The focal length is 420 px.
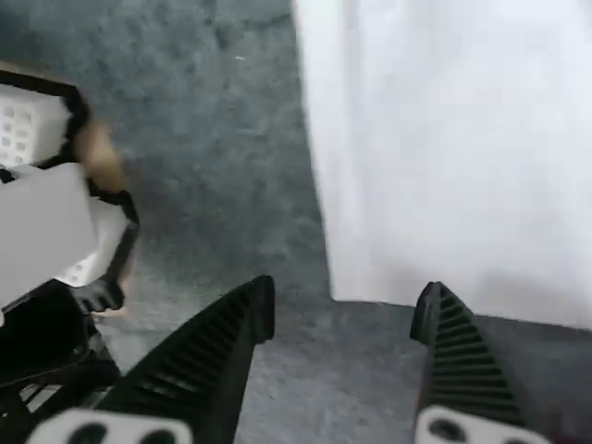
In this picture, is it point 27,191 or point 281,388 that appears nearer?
point 27,191

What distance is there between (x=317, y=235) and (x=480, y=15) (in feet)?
0.289

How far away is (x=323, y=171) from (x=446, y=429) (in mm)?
94

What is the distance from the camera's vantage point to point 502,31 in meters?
0.113

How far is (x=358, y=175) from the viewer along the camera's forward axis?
0.144m

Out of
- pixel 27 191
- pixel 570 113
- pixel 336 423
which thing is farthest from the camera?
pixel 336 423

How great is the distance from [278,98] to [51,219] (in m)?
0.096

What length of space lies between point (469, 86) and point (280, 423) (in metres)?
0.182

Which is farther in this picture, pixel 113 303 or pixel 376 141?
pixel 113 303

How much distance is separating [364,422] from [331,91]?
0.487 ft

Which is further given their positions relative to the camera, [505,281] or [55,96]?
[55,96]

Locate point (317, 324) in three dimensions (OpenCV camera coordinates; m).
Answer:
(0.011, 0.046, 0.180)

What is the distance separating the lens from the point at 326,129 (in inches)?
5.54

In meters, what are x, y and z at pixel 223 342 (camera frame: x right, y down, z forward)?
(-0.016, 0.030, 0.102)

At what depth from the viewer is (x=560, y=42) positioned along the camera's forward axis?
11.0cm

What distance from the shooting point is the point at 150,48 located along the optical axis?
158 mm

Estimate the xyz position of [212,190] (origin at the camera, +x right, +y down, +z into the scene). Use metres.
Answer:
(-0.033, -0.011, 0.173)

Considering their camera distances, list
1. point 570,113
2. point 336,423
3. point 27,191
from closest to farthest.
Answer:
point 570,113, point 27,191, point 336,423

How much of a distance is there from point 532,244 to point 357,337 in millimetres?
76

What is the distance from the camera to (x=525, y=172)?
0.126m

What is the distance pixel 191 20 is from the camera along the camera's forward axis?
0.147 metres

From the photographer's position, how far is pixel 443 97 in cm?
12.5

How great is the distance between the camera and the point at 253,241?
0.175 metres
